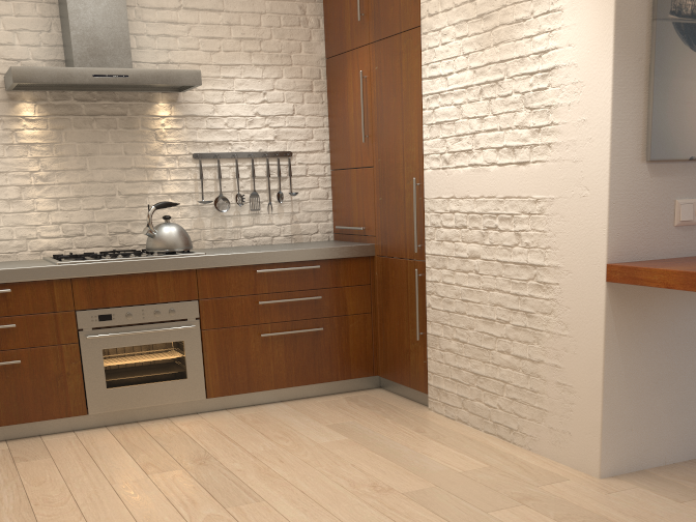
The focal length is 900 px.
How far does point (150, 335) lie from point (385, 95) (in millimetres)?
1891

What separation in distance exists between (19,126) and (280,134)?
1557 millimetres

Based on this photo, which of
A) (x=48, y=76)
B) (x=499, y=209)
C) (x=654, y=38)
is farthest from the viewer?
(x=48, y=76)

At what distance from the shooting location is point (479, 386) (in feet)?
15.1

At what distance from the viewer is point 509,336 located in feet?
14.3

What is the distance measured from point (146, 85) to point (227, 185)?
0.78 meters

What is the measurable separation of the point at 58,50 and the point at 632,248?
343 cm

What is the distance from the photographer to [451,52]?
470 cm

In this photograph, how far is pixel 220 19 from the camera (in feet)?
19.0

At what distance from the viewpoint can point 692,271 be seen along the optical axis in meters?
3.28

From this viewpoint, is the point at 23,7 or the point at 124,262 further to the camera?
the point at 23,7

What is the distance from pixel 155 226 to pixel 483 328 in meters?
1.97

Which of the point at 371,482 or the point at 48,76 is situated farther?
the point at 48,76

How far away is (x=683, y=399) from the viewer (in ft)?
12.9

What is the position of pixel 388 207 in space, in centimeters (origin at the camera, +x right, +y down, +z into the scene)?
(24, -30, 541)

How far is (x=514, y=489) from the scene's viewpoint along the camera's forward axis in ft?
12.1

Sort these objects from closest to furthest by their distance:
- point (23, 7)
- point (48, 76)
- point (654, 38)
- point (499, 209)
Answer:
point (654, 38) < point (499, 209) < point (48, 76) < point (23, 7)

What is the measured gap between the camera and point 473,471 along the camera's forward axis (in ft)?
12.9

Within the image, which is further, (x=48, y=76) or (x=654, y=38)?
(x=48, y=76)

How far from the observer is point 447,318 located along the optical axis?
4.86 m

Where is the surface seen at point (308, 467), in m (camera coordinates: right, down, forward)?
(-0.19, 0.95, 4.11)

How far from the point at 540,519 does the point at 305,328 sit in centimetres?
243

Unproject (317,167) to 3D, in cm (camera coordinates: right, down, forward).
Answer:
(-20, -59, 611)
